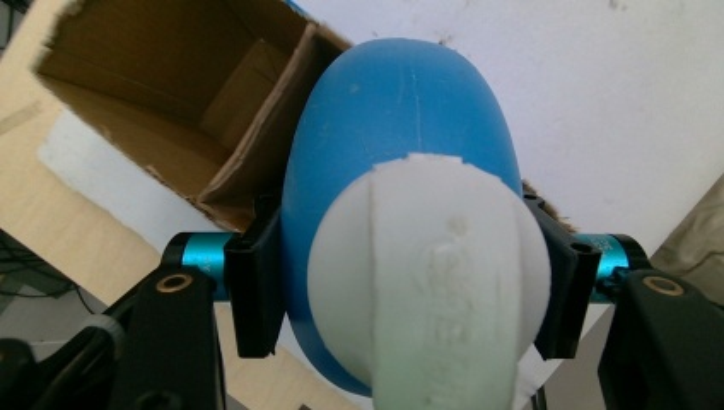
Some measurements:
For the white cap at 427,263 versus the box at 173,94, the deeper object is the box.
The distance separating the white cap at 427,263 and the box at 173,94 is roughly 0.287 metres.
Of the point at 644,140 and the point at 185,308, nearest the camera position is the point at 185,308.
